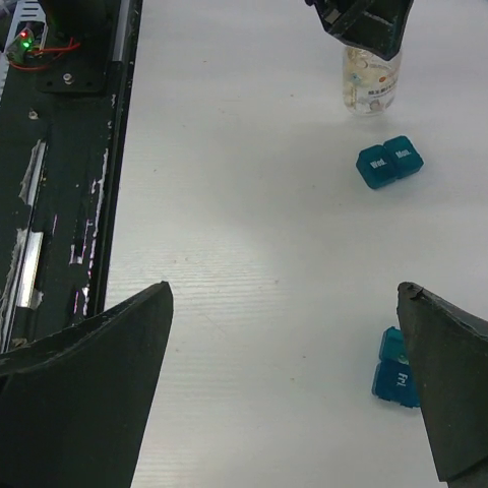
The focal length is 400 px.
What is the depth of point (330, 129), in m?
0.424
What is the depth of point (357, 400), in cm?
32.7
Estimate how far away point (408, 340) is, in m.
0.135
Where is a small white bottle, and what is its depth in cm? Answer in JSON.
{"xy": [369, 75], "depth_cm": 33.8}
